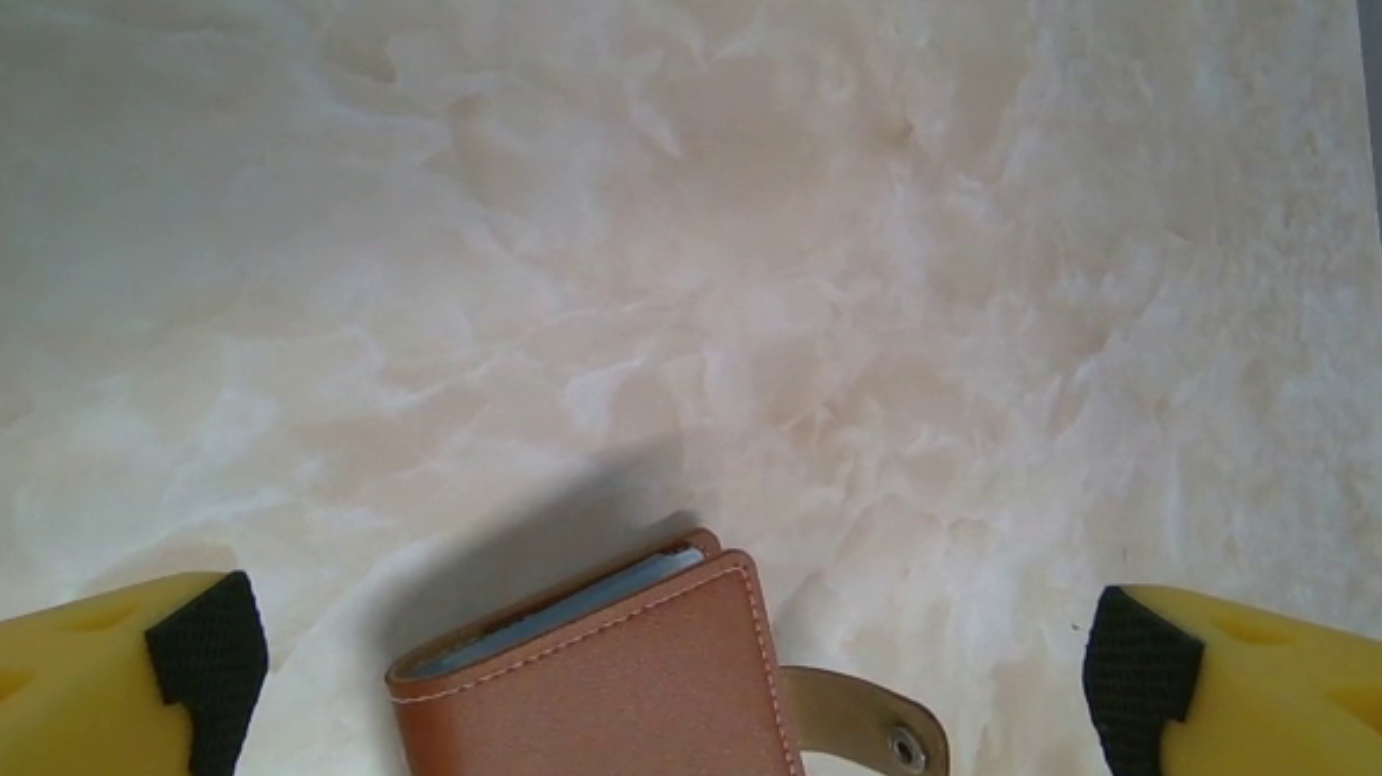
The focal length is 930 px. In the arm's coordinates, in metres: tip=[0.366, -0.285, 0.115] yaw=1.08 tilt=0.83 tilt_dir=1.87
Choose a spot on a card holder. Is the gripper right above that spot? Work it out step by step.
Card holder: pixel (622, 704)
Spot straight below the gripper: (350, 514)
Offset right in the image ≈ 0.045 m
Offset up in the image ≈ -0.037 m
Image right, in the arm's axes = (cos(yaw), sin(yaw)) = (cos(1.08), sin(1.08)) = (0.471, 0.882)
Image up, in the arm's axes = (-sin(yaw), cos(yaw)) = (-0.882, 0.471)
Move = offset right × image right + offset up × image up = 0.045 × (0.471, 0.882) + (-0.037) × (-0.882, 0.471) = (0.054, 0.022) m
Goal = tip + move = (0.366, -0.285) + (0.054, 0.022) = (0.420, -0.263) m
Distance to move = √(0.054² + 0.022²) = 0.058 m
Lined up (within 0.02 m)? 0.058 ≥ 0.02, so no
